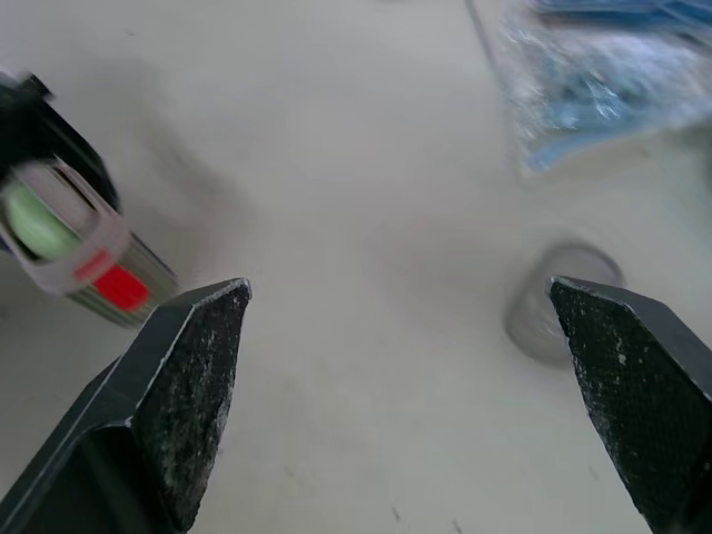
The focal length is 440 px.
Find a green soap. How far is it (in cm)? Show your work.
Location: (38, 228)
Endpoints: (20, 240), (50, 210)
Apparent size = sqrt((50 - 20)**2 + (240 - 210)**2) = 42 px
Physical size ~ 1.8 cm
Distance from the camera = focal length * physical size / apparent size = 440 * 1.8 / 42 = 18.9 cm
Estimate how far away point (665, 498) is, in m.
0.064
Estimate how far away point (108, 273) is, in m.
0.199
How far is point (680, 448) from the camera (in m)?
0.061
